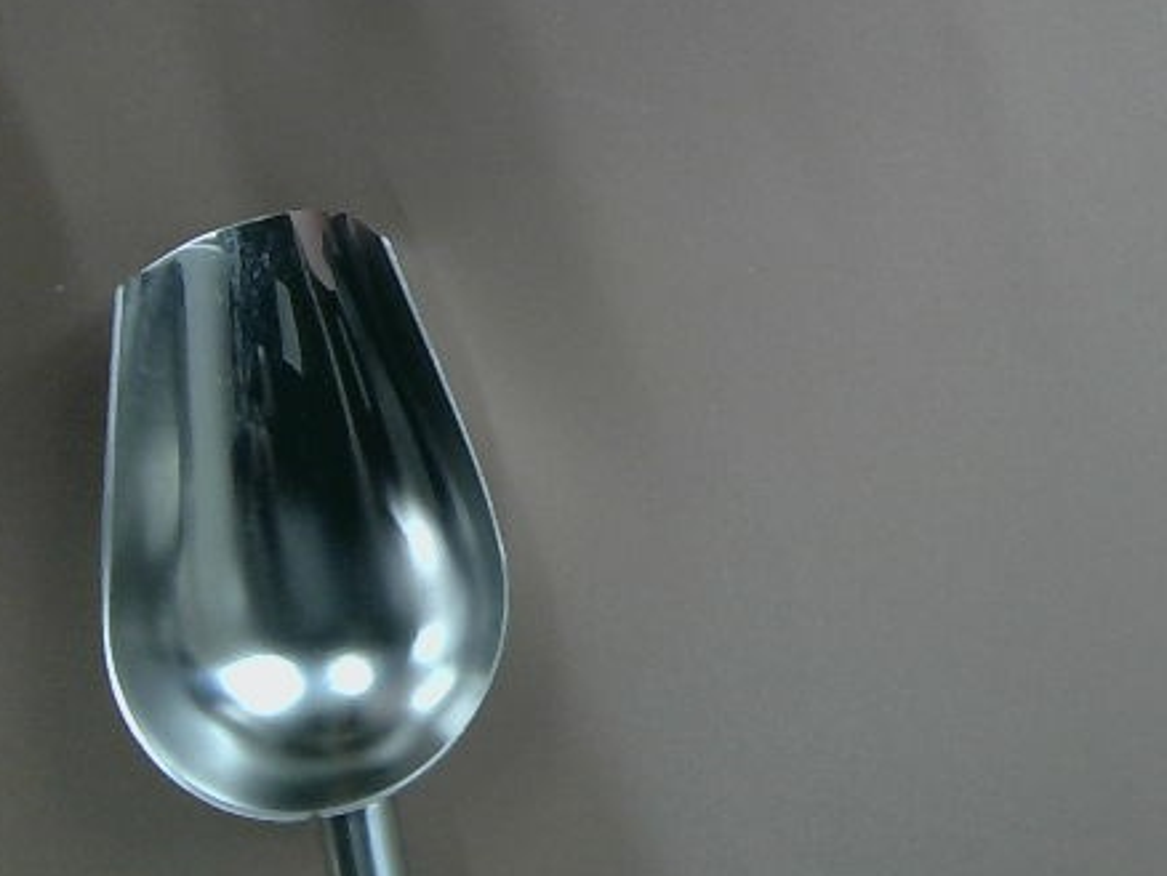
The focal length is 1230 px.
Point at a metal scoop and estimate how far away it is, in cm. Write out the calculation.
Position in the image: (299, 533)
Opposite edges: (305, 211), (305, 818)
Apparent size = 818 - 211 = 607 px
True size ≈ 14.9 cm
Distance = focal length × true size / apparent size = 1230 × 14.9 / 607 = 30.2 cm
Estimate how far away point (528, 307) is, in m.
0.338
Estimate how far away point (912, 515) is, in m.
0.346
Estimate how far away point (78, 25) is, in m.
0.328
